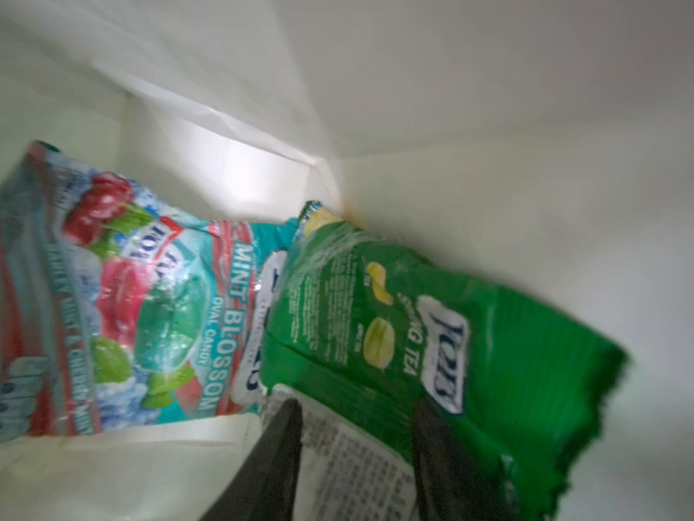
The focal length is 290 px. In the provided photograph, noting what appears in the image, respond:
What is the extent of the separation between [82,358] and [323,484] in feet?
0.420

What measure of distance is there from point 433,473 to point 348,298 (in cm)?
5.6

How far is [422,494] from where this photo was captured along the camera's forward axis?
7.9cm

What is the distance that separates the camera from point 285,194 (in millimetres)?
204

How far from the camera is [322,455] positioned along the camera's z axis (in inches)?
3.85

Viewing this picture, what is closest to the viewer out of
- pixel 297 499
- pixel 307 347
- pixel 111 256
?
pixel 297 499

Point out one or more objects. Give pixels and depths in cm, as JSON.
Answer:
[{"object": "green packet", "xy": [378, 307], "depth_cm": 10.3}, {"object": "teal packet", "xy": [109, 294], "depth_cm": 14.2}]

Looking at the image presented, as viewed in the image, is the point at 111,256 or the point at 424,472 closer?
the point at 424,472

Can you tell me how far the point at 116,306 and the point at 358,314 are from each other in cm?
12.1

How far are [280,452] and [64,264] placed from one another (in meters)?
0.129

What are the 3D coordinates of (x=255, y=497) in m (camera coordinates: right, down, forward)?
(-0.019, 0.046, 0.063)

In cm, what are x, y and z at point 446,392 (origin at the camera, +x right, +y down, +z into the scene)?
(2.9, 3.6, 8.6)

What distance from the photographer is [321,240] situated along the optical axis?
13.7 centimetres

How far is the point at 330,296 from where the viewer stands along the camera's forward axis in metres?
0.116

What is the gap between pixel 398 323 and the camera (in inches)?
3.84

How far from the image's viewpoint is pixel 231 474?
21.2 cm

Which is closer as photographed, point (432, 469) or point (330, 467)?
point (432, 469)

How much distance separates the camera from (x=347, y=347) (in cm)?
10.7
